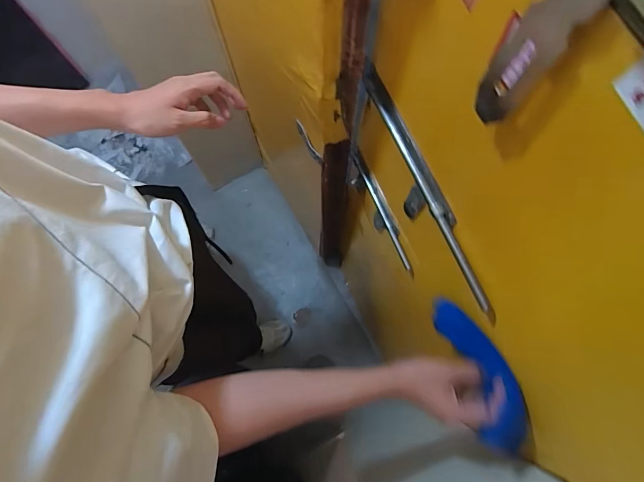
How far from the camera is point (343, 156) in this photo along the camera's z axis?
0.76 m

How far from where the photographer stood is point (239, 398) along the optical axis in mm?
414

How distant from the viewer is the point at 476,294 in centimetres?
40.6

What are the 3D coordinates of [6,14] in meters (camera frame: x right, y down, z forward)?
(-1.001, -0.718, 1.155)

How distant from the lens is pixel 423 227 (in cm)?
60.9

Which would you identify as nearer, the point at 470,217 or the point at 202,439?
the point at 202,439

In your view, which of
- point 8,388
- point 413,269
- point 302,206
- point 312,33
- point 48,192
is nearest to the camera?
point 8,388

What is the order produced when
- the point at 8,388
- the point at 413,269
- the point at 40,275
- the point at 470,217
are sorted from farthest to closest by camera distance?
the point at 413,269 → the point at 470,217 → the point at 40,275 → the point at 8,388

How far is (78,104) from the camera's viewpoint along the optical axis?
385mm

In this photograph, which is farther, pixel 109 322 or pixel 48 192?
pixel 48 192

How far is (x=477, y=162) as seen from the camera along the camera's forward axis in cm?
46.3

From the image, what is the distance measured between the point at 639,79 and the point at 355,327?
1240 millimetres

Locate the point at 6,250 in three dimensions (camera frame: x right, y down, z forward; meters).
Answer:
(-0.197, 0.006, 0.227)

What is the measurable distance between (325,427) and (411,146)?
3.968 ft

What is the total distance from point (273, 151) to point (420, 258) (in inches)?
39.02

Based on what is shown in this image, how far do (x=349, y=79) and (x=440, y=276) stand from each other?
0.33 meters

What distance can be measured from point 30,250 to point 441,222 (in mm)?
381

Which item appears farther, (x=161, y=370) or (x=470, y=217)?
(x=470, y=217)

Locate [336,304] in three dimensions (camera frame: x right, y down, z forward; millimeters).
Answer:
(57, 248, 1422)

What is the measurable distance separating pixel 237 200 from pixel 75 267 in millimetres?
1257

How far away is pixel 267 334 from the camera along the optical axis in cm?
133.4

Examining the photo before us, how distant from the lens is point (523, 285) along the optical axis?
48.1cm

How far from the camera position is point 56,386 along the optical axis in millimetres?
211
